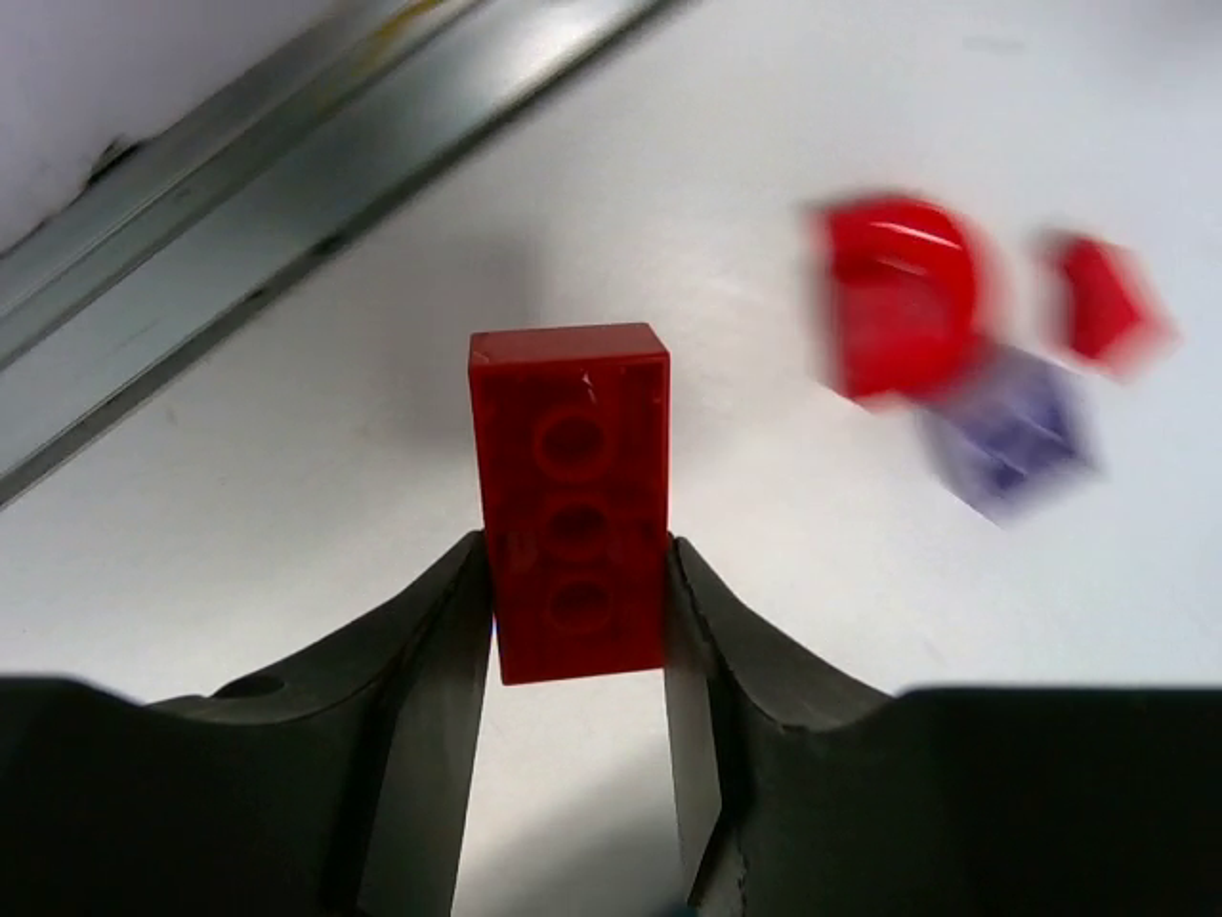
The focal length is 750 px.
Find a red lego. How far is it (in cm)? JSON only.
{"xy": [569, 402], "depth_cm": 11.5}
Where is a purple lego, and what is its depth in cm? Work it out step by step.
Position in the image: (1003, 430)
Edges: (976, 373), (1036, 484)
Span in pixels = √((1036 - 976)² + (484 - 373)²) = 126 px
Real span ≈ 3.4 cm
Distance from the camera = focal length × real span / span in pixels = 750 × 3.4 / 126 = 20.2 cm
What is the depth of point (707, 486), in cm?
21.1
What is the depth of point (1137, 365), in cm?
21.5
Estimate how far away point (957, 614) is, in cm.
23.9
